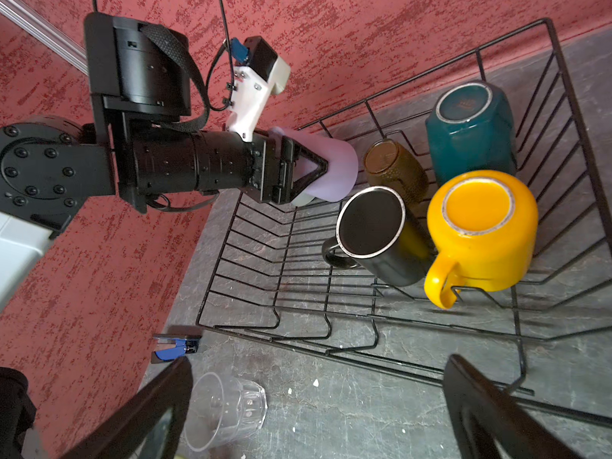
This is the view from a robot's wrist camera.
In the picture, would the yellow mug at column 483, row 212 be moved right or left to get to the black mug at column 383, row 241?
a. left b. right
a
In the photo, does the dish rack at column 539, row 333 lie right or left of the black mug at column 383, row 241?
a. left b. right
b
